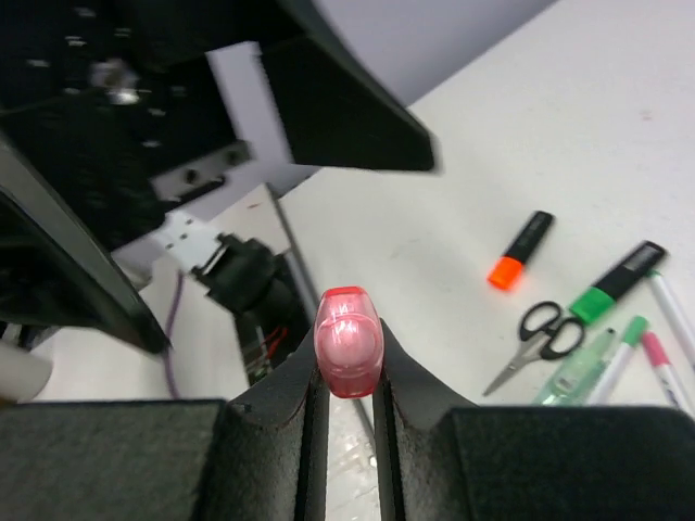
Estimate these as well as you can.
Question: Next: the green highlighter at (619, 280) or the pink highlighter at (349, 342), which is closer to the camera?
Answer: the pink highlighter

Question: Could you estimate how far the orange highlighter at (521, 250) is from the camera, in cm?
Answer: 46.5 centimetres

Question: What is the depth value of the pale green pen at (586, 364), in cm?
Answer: 37.9 centimetres

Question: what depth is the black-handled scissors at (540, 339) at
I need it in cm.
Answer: 41.7 centimetres

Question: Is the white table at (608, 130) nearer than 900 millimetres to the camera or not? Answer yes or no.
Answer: yes

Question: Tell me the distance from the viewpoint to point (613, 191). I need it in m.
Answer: 0.468 metres

